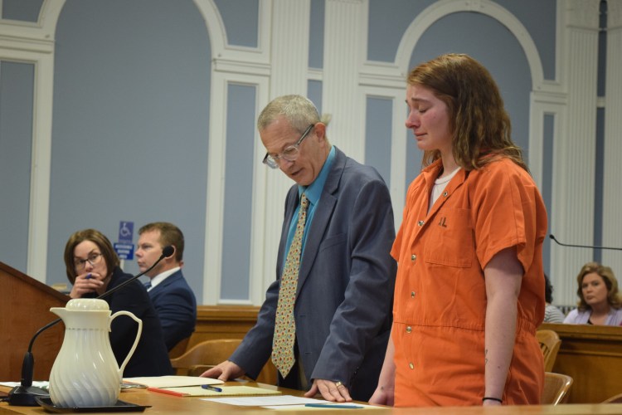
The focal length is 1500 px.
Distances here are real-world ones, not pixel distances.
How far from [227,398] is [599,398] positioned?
438cm

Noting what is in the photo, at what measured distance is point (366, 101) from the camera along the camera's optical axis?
45.5 ft

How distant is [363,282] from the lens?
13.4ft

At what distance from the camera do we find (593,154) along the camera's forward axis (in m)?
15.1

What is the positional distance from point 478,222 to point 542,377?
395 millimetres

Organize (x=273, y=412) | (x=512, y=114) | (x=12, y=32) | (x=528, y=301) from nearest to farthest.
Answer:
(x=273, y=412) → (x=528, y=301) → (x=12, y=32) → (x=512, y=114)

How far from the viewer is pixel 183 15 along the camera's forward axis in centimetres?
1282

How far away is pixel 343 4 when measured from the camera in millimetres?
13635

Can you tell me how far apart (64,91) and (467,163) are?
9.14m

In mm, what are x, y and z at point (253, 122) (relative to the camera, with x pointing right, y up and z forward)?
(-501, 739, 13056)

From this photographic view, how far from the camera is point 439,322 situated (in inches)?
130

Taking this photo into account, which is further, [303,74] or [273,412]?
[303,74]

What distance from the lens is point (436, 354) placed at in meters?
3.30

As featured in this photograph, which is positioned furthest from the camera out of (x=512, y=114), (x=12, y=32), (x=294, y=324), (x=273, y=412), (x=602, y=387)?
(x=512, y=114)

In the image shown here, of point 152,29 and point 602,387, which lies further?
point 152,29

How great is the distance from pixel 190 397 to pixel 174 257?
4.50 meters

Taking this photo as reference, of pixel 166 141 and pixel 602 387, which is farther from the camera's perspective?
pixel 166 141

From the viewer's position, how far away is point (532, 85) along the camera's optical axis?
1498 cm

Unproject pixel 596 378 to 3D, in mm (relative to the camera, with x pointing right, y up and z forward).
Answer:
(1470, -881, 7731)

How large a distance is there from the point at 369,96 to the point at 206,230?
2153 millimetres

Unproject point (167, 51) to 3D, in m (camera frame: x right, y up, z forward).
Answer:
(-1.21, 1.32, 12.71)

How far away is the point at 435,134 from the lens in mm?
3450

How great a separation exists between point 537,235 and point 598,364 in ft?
15.0
